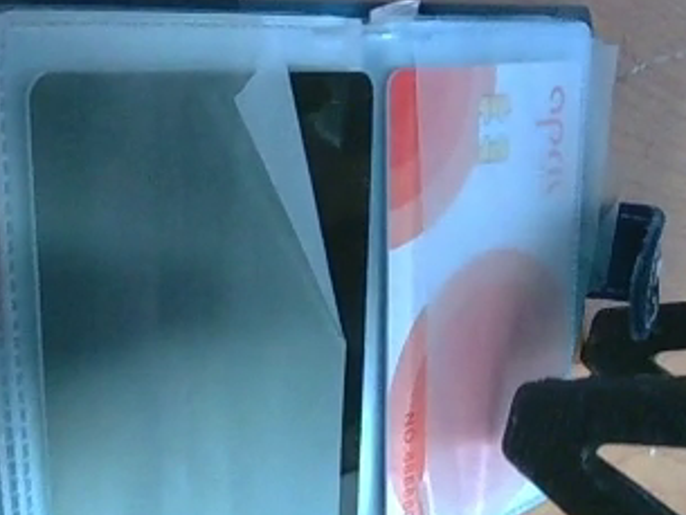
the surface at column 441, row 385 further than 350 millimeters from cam No.
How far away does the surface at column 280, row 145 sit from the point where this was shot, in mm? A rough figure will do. 114 millimeters.
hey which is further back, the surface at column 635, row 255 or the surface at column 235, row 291 The surface at column 635, row 255.
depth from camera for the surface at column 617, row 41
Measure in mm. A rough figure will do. 209 millimeters.
